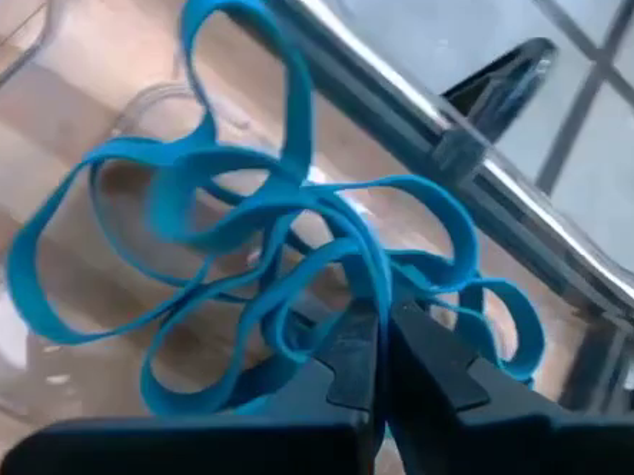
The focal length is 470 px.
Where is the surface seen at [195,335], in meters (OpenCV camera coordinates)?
(-0.049, 0.040, 0.190)

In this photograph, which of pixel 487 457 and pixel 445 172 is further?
pixel 445 172

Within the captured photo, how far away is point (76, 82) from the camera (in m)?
0.189

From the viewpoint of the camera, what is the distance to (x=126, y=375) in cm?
18.0

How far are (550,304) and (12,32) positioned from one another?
11.25 inches

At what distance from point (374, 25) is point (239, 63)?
1.176 meters

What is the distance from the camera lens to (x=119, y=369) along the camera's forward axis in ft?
0.591

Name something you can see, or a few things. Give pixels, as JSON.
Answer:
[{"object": "blue rubber band", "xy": [374, 289]}]

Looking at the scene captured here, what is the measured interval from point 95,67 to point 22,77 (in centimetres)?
2.6

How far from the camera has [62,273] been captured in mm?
178

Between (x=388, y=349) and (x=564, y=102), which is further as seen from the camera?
(x=564, y=102)

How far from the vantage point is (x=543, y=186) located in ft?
4.646

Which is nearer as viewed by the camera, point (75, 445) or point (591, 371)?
point (75, 445)

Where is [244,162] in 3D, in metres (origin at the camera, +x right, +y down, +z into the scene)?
(-0.027, -0.028, 0.176)

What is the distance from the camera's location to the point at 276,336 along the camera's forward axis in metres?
0.167

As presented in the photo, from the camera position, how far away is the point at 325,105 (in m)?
0.224

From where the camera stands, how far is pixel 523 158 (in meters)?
1.397

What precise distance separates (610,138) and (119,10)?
177.4cm
